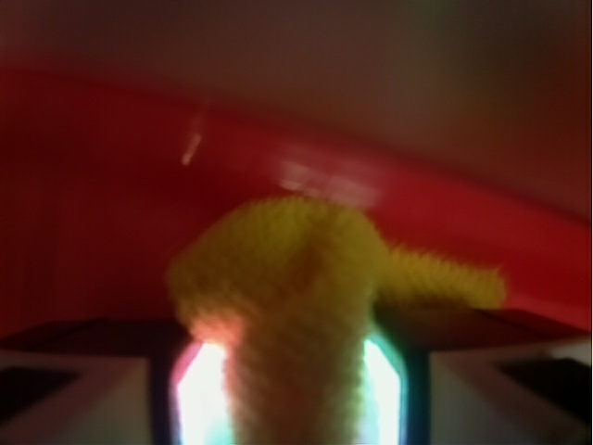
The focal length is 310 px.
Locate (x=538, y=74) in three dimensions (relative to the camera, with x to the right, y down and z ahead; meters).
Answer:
(0.086, -0.051, 0.092)

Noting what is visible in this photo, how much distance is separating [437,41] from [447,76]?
1.1cm

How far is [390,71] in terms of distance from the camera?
0.083 meters

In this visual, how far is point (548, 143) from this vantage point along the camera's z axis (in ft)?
0.301

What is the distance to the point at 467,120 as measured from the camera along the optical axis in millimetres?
86

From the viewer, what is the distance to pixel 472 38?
8.8 centimetres

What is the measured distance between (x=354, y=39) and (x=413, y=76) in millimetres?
20

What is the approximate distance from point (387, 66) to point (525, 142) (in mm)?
51

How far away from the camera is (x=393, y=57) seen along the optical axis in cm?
8.3

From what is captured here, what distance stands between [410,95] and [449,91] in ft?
0.044

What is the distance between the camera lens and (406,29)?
0.274 feet

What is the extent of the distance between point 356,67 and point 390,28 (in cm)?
1.7

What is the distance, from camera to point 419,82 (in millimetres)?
84

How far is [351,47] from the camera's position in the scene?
81 millimetres

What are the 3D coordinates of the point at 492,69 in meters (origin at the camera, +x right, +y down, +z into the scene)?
(0.065, -0.049, 0.089)

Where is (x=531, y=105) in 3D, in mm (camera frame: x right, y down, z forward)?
(81, -39, 91)

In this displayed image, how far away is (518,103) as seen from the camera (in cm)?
9.0
